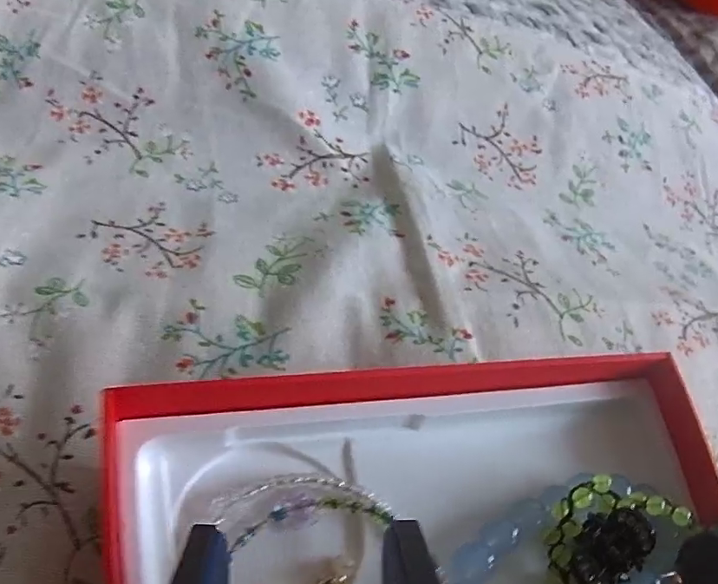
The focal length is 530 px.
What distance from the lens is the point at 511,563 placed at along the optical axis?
0.527ft

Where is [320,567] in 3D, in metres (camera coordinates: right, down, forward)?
(-0.010, 0.072, 0.157)

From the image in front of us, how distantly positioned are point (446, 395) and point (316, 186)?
169 mm

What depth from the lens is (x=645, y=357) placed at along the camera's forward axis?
0.195 metres

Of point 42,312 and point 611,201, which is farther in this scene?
point 611,201

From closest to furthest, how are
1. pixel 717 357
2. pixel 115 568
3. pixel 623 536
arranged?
pixel 115 568 → pixel 623 536 → pixel 717 357

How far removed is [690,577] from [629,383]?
0.266 ft

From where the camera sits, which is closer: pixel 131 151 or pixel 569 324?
pixel 569 324

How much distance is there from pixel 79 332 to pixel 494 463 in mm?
151

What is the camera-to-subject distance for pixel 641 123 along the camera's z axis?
398mm

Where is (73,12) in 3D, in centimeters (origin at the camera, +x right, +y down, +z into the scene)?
(-15.8, -16.4, 31.2)

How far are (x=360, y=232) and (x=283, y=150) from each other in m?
0.074

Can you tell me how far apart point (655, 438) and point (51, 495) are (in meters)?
0.198

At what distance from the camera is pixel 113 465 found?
14.1 centimetres

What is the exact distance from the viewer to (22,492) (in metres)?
0.173

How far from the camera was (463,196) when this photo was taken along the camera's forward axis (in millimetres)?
331

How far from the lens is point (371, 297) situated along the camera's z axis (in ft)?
0.858

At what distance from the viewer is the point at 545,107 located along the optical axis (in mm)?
379

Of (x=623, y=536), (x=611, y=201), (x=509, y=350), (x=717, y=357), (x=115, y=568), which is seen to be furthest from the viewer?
(x=611, y=201)

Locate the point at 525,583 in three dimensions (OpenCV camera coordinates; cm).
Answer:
(4.8, 7.9, 15.9)

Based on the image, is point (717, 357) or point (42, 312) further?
point (717, 357)

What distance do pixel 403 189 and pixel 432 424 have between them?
163 millimetres

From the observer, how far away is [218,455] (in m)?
0.166
